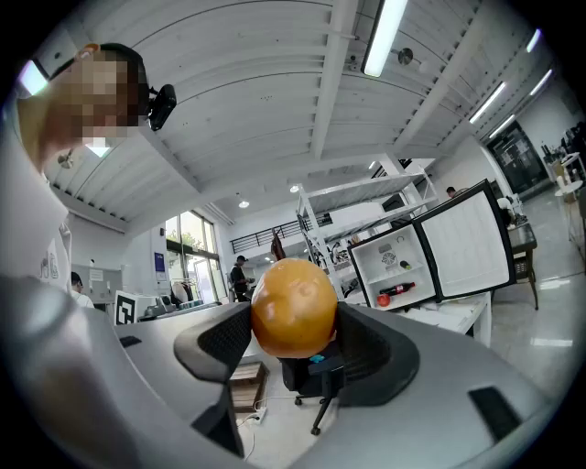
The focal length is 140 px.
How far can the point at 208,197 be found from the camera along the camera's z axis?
6.019 feet

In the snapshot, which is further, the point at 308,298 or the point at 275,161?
the point at 275,161

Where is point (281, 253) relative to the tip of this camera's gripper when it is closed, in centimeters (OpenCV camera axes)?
(-11.6, 13.9, 127.7)

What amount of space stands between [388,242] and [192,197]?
2458 millimetres

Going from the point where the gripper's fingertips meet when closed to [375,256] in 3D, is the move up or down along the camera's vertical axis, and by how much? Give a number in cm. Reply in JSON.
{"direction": "down", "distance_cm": 9.9}

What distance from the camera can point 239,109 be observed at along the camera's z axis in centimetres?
108.5

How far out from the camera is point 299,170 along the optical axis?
2.00 m

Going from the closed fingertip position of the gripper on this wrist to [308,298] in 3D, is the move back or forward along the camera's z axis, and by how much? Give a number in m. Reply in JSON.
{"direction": "back", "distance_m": 0.025}

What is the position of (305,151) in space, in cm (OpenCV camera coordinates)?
(18.3, -130.3, 198.6)

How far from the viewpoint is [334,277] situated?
1.09 m

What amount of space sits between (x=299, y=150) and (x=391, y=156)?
177.1 cm

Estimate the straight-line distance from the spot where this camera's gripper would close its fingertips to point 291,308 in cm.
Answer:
3.1

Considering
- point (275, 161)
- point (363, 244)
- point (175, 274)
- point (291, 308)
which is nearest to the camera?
point (291, 308)

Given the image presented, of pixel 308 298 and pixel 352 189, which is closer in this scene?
pixel 308 298

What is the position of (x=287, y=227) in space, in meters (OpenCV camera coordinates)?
(-0.329, -0.331, 6.783)

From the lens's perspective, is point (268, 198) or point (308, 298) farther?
point (268, 198)

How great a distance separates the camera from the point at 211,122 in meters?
1.09

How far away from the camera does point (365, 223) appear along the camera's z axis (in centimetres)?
124.6

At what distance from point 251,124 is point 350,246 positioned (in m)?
1.65

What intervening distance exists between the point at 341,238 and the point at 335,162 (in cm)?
124.5

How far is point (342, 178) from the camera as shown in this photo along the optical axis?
225.21 inches

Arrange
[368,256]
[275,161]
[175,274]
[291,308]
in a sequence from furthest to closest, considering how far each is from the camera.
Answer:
[175,274] > [275,161] > [368,256] > [291,308]

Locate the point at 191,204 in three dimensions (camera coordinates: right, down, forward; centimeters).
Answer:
(-156.7, -45.6, 182.7)

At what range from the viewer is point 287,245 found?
6.47 metres

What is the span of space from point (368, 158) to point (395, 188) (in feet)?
2.47

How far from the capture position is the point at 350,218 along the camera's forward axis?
4523 mm

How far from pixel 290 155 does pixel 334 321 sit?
2.29 meters
